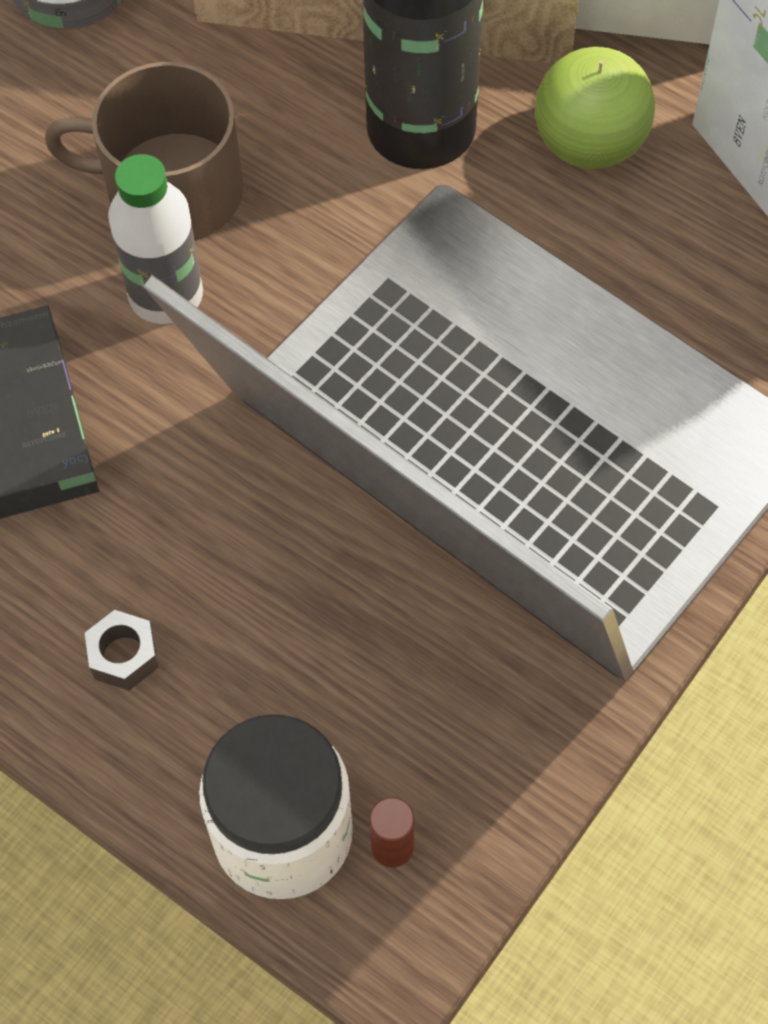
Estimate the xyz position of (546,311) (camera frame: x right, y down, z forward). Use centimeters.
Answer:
(10.5, -13.0, 120.3)

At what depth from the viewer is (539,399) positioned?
1175 millimetres

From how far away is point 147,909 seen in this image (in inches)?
68.04

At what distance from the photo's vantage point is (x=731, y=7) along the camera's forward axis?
3.811 feet

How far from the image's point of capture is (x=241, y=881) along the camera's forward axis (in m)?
1.031

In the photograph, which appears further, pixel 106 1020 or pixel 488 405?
pixel 106 1020

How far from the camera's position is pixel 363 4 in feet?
3.822

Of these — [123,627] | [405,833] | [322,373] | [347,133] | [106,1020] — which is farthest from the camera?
[106,1020]

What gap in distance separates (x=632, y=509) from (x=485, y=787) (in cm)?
19.7

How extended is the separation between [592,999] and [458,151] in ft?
2.683

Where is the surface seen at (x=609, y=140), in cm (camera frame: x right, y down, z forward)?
(14.7, -24.3, 121.6)

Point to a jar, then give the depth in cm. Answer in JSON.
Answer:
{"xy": [277, 806], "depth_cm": 97.0}

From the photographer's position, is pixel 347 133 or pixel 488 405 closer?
pixel 488 405

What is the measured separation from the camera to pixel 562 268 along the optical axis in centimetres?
121.8

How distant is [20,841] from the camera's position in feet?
5.769

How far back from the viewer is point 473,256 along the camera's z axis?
1223 millimetres

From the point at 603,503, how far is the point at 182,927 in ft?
2.520

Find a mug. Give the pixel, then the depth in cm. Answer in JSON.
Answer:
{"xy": [166, 130], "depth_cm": 127.5}

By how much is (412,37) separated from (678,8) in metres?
0.225
